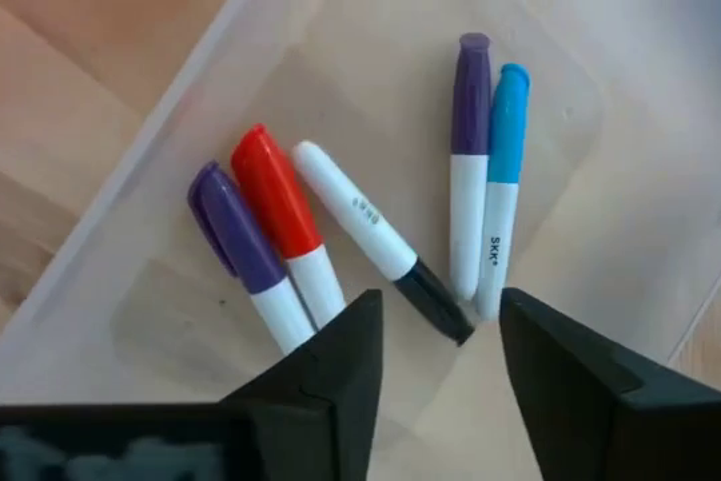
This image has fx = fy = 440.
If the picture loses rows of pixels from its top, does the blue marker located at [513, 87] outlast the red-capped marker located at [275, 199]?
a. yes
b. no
b.
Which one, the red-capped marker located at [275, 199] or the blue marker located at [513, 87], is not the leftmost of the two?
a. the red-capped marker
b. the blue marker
b.
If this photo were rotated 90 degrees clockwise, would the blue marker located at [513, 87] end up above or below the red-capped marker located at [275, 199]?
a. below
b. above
a.
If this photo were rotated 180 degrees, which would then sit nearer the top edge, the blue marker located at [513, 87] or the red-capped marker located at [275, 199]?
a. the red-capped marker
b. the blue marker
a.
